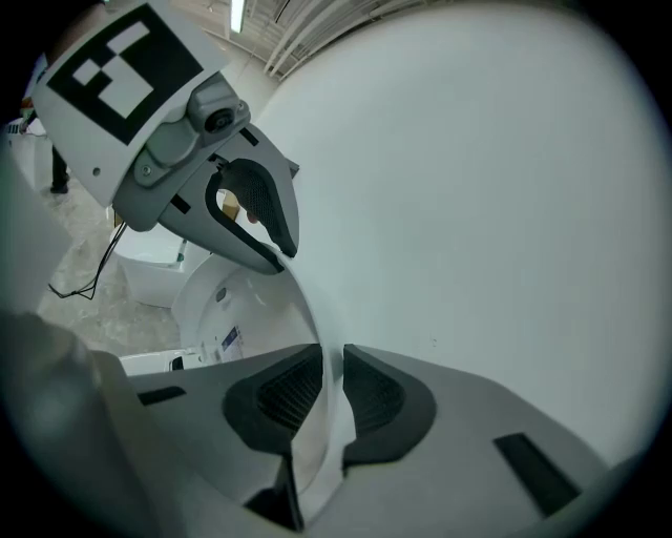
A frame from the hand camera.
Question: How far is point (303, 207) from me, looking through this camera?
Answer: ~0.405 meters

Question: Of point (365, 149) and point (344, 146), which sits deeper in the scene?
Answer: point (344, 146)

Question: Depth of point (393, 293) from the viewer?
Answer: ~0.213 meters

